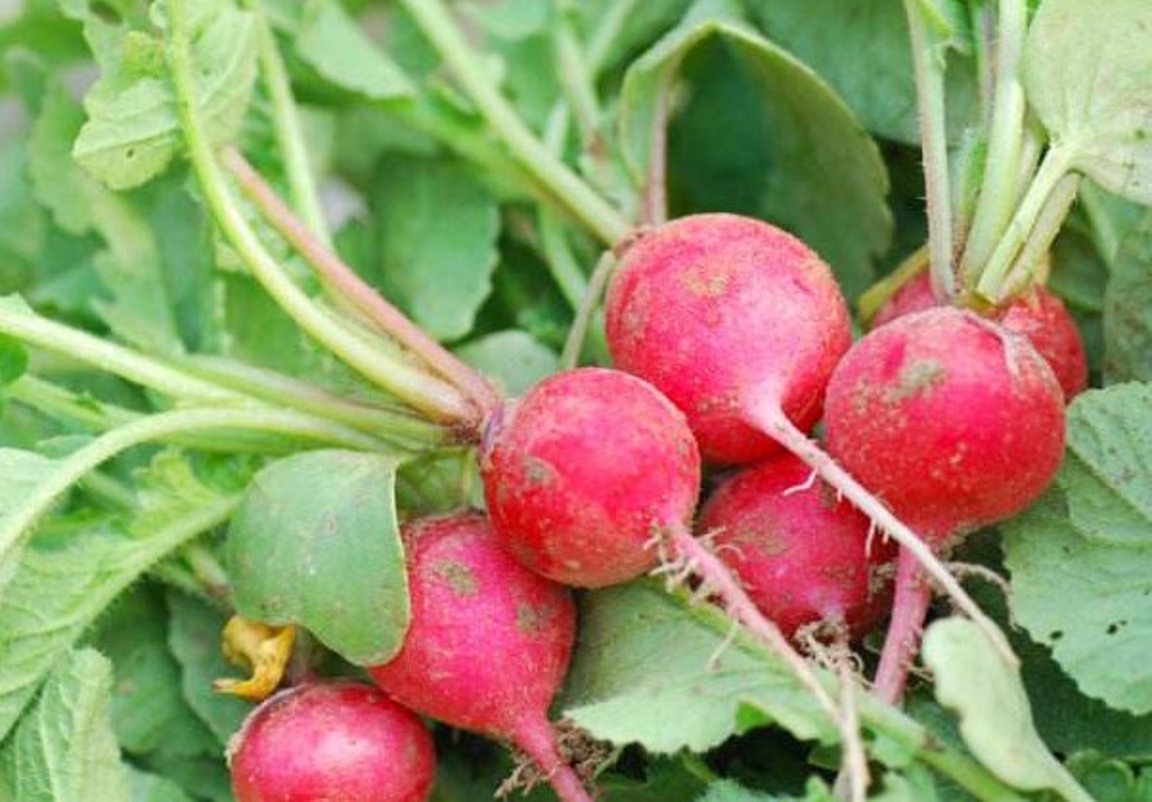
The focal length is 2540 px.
Input: Where along the depth axis is the green leaf at [676, 674], counting from the camera? I need it in mm. Digits only.
Output: 312
Input: How wide is the radish at [747, 353] where the fingers would close on it? I need it in mm. Digits only.
Output: 25
Input: How much is the distance from the red radish at [944, 439] to the green leaf at [676, 674]? I need it in mm. Digits only.
Output: 44
Input: how far is the green radish stem at [358, 286] from the radish at [747, 353] in real life
I need it in mm. Digits only.
Output: 59
